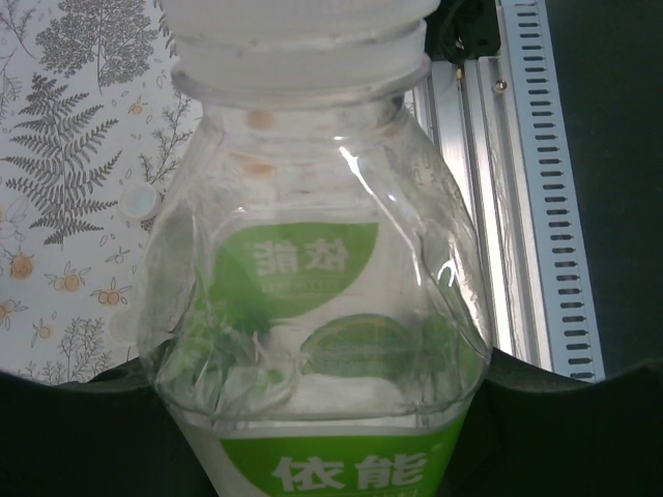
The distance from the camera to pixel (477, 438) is 2.6 inches.
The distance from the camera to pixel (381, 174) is 13.4 inches.
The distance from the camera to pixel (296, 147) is 13.6 inches.
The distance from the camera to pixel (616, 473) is 1.5 inches.
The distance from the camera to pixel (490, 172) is 13.5 inches.
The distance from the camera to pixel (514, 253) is 13.0 inches.
